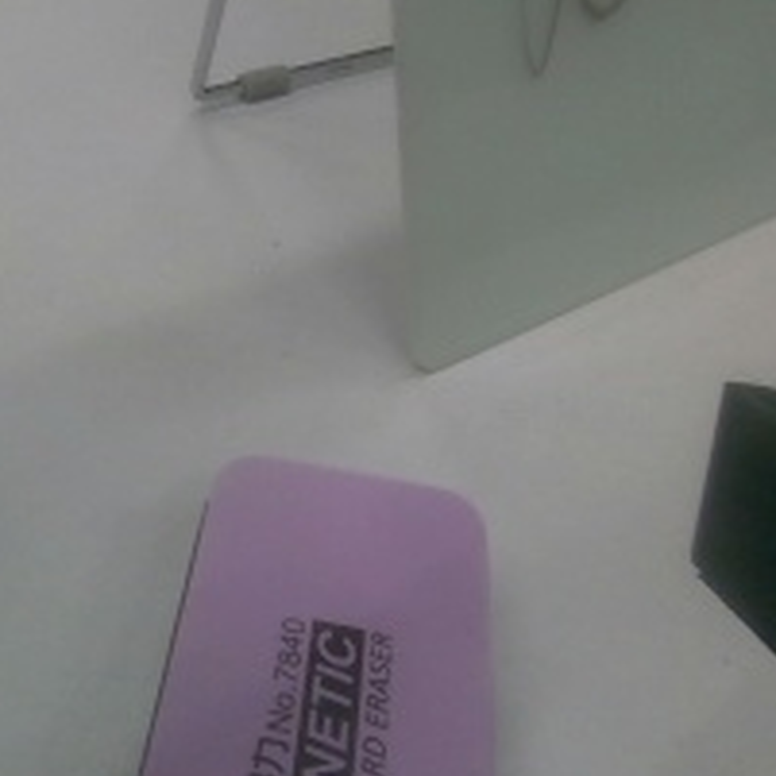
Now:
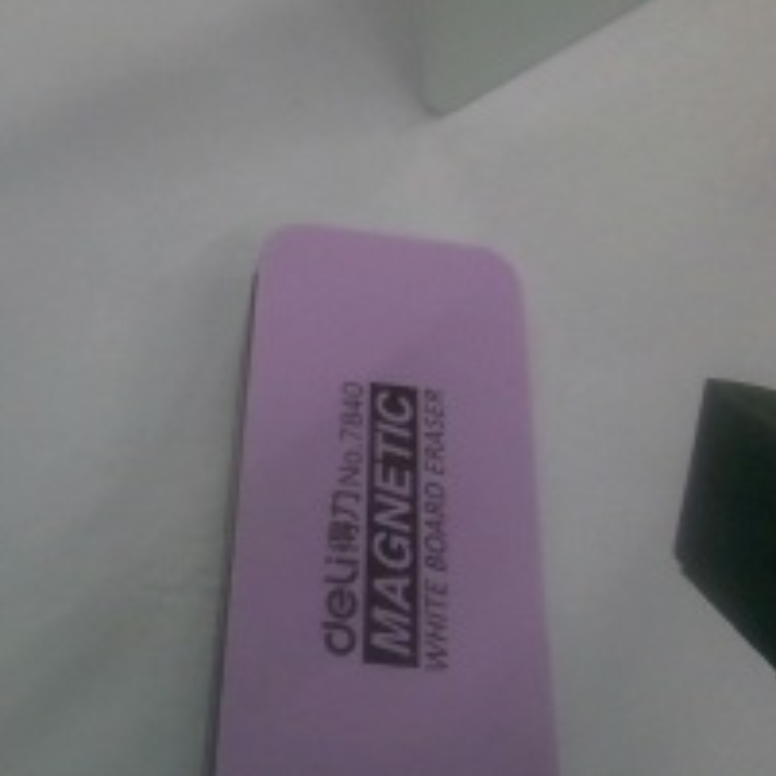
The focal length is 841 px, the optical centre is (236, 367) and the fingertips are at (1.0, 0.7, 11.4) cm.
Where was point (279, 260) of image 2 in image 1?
[231, 490]
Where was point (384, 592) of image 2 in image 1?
out of view
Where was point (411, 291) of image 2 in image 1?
[367, 529]
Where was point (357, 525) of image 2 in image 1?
out of view
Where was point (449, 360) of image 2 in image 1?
[403, 605]
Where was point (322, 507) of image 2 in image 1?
[244, 755]
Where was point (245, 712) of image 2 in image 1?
out of view
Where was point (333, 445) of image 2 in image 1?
[265, 686]
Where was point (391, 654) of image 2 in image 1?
out of view
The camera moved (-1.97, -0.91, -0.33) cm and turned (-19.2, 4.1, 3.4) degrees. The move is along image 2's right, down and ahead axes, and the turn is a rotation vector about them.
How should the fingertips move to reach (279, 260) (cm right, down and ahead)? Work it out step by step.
Match in image 1: (231, 490)
Lens distortion: small
With the camera's turn undone = (231, 490) rotated by (19.2, -4.1, -3.4) degrees = (169, 207)
Disparity in x = 169 - 279 = -110 px
Pixels from centre = 169 - 236 = -67 px
Depth = (focal length * move right - pixels from centre * move ahead) / disparity = (841 * (-1.97) - (-67) * (-0.33)) / (-110) = (-1656.77 - 22.11) / (-110) = -1678.88 / (-110) = 15.3 cm
Right of the camera = (x - centre x) * depth / focal length = (279 - 236) * 15.3 / 841 = 0.8 cm
Down from the camera = (y - centre y) * depth / focal length = (260 - 367) * 15.3 / 841 = -1.9 cm
Offset = (right, down, depth) - fingertips = (0.8, -1.9, 15.3) - (1.0, 0.7, 11.4) = (-0.2, -2.6, 3.9) cm
Would closing now pinch that exact spot? no
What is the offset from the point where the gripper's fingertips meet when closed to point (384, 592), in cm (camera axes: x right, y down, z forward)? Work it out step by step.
Match in image 1: out of view, so can't triangulate
Depth ≈ 12.9 cm
Right of the camera = (x - centre x) * depth / focal length = (384 - 236) * 12.9 / 841 = 2.3 cm
Down from the camera = (y - centre y) * depth / focal length = (592 - 367) * 12.9 / 841 = 3.5 cm
Offset = (right, down, depth) - fingertips = (2.3, 3.5, 12.9) - (1.0, 0.7, 11.4) = (1.3, 2.8, 1.5) cm
Would closing now pinch that exact spot? no
